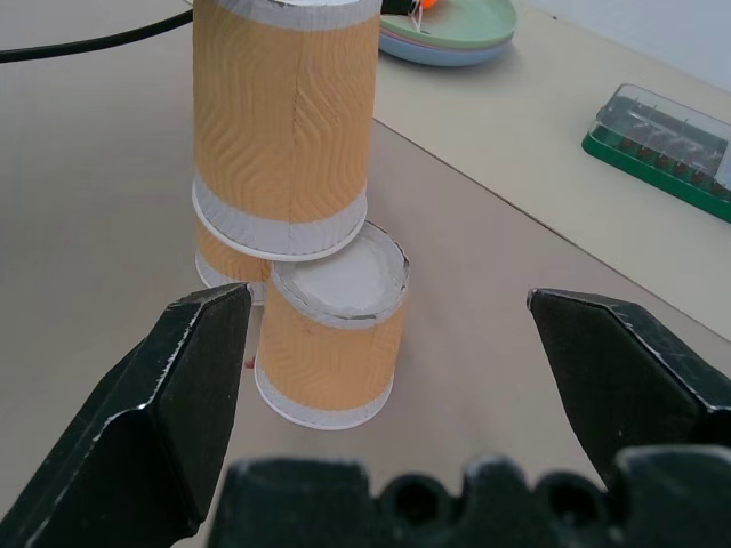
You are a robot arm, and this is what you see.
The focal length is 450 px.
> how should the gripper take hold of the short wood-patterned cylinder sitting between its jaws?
close gently around its sides so it doesn't get crushed, and avoid bumping the taller one stacked beside it.
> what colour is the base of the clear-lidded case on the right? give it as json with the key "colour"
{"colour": "green"}
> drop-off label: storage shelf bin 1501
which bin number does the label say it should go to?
bin 1501
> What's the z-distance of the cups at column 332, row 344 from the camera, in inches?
About 6.9 inches from the camera.
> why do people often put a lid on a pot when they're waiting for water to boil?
the lid traps heat and steam, so the water boils faster.
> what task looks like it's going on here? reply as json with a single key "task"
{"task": "stacking or unstacking wood-patterned cylinders"}
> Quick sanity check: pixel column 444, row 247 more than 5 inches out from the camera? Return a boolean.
True
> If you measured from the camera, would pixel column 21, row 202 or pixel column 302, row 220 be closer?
Pixel column 302, row 220 is nearer.
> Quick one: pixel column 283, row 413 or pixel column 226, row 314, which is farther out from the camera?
Pixel column 283, row 413, I'd say.
